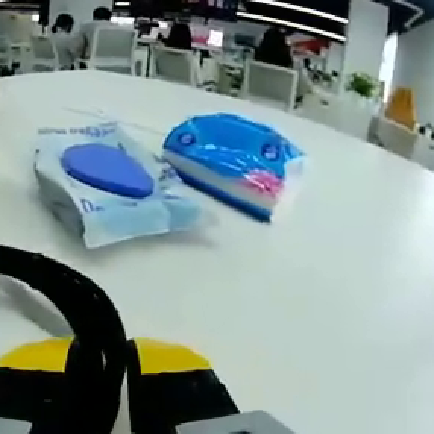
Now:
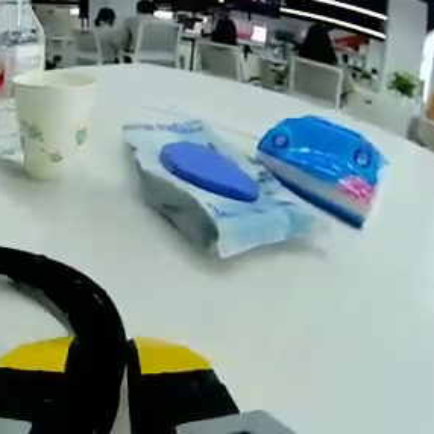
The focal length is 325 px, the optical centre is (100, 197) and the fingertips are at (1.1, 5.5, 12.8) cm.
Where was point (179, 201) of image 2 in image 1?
[62, 198]
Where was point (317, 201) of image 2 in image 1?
[221, 195]
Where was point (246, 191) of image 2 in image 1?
[139, 188]
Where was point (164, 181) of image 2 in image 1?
[52, 180]
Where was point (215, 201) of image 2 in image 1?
[94, 197]
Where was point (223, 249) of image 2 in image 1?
[91, 240]
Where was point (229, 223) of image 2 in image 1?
[98, 216]
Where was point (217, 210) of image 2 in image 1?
[91, 205]
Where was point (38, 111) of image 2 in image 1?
out of view
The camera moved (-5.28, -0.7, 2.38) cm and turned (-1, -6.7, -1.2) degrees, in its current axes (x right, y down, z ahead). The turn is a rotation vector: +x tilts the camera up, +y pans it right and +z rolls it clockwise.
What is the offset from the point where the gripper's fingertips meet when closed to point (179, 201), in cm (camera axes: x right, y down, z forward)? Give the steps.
In image 1: (62, 198)
Lens distortion: small
With the camera's turn undone = (62, 198) rotated by (1, 6.7, 1.2) degrees = (100, 192)
Disparity in x = 100 − 179 = -79 px
Pixels from centre = 100 − 100 = 0 px
Depth = (focal length × move right − pixels from centre × move ahead) ÷ disparity = (325 × (-5.28) − 0 × 2.38) ÷ (-79) = (-1716 − 0) ÷ (-79) = -1716 ÷ (-79) = 21.7 cm
Right of the camera ≈ 5.5 cm
Down from the camera ≈ 0.2 cm
From the fingertips = (right, down, depth) − fingertips = (5.5, 0.2, 21.7) − (1.1, 5.5, 12.8) = (4.4, -5.3, 8.9) cm
Is that point where the fingertips would close? no
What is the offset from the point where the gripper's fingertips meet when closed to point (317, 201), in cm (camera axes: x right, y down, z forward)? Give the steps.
In image 1: (221, 195)
Lens distortion: too large to triangulate
Estimated depth ≈ 25.1 cm
Right of the camera ≈ 20.1 cm
Down from the camera ≈ 0.3 cm
From the fingertips = (right, down, depth) − fingertips = (20.1, 0.3, 25.1) − (1.1, 5.5, 12.8) = (19.0, -5.2, 12.3) cm
Is that point where the fingertips would close? no
